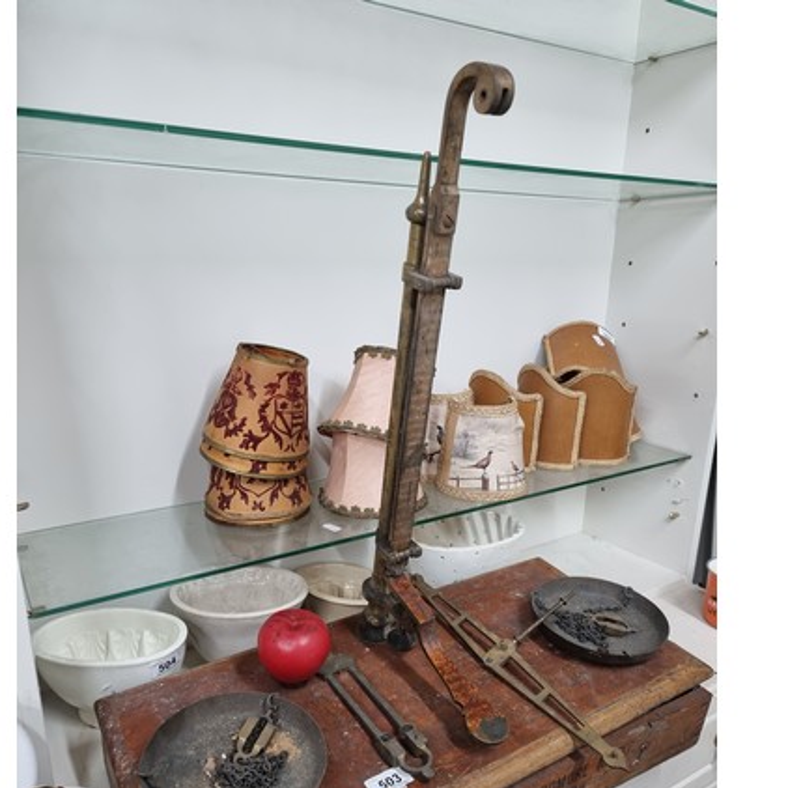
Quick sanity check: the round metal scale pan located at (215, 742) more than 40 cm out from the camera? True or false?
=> True
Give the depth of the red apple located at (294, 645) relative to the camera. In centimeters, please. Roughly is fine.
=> Approximately 95 cm.
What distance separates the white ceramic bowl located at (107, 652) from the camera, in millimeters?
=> 1114 mm.
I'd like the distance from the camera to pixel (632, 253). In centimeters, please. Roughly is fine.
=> Approximately 140 cm.
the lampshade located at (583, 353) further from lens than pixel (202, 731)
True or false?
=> True
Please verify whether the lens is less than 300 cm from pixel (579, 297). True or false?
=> True
